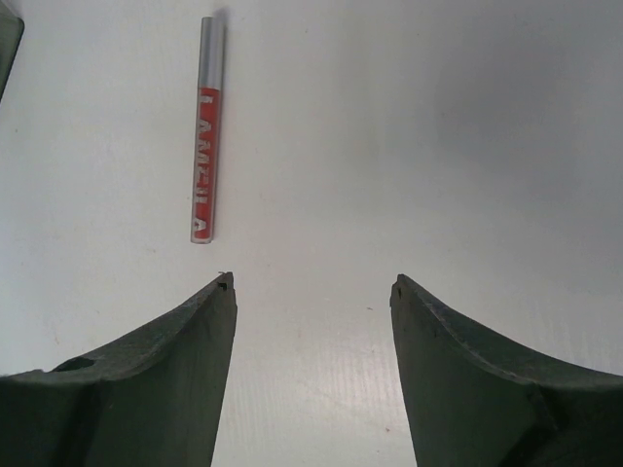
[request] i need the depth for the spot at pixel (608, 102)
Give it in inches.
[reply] 6.2 in
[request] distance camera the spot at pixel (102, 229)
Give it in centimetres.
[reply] 32.5 cm
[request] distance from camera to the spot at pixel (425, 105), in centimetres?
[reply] 19.3 cm
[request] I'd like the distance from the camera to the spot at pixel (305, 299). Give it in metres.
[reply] 0.236 m
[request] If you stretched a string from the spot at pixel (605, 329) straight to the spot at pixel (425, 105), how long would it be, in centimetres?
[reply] 12.1 cm
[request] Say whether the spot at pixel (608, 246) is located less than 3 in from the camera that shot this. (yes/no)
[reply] No
